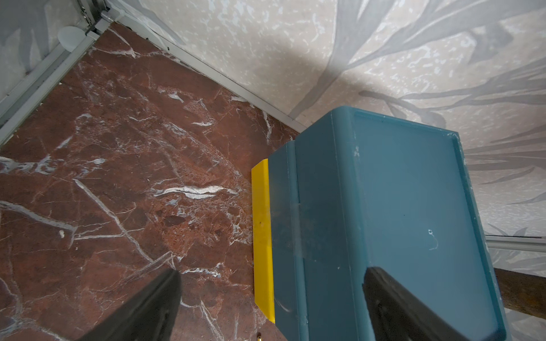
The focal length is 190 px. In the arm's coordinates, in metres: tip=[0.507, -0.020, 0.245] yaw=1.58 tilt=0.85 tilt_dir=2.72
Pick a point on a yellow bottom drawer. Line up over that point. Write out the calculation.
Yellow bottom drawer: at (262, 236)
Where the gripper would land: (207, 244)
Gap right in the picture: about 0.065 m
Gap up in the picture: about 0.012 m
Picture right, in the arm's axes = (cos(yaw), sin(yaw)) = (cos(1.58), sin(1.58)) = (-0.009, 1.000)
Picture up, in the arm's axes = (-sin(yaw), cos(yaw)) = (-1.000, -0.009)
Move = gap right * picture right + gap up * picture up = 0.065 * (-0.009, 1.000) + 0.012 * (-1.000, -0.009) = (-0.013, 0.065) m
Goal = tip + move = (0.507, -0.020) + (-0.013, 0.065) = (0.494, 0.045) m
Length of the move = sqrt((-0.013)^2 + 0.065^2) = 0.066 m
Already lined up (within 0.02 m)? 0.066 >= 0.02, so no
